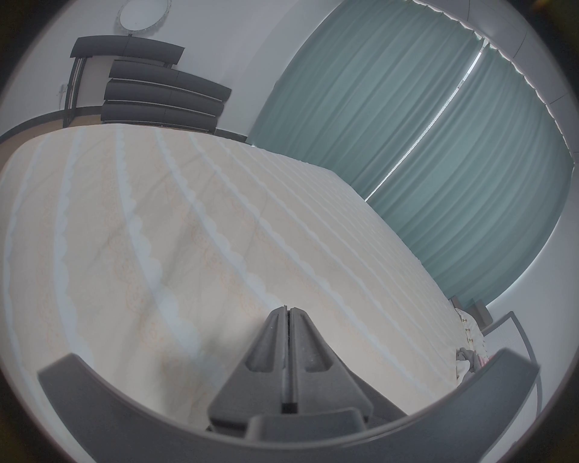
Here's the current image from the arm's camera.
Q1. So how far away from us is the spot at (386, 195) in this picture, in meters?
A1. 1.180

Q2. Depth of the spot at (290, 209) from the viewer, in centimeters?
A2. 29.7

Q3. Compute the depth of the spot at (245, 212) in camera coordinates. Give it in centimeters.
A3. 21.8

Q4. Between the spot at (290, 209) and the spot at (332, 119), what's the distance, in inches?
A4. 58.3

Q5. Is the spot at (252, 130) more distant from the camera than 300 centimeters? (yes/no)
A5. no

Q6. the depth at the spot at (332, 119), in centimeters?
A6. 127.4

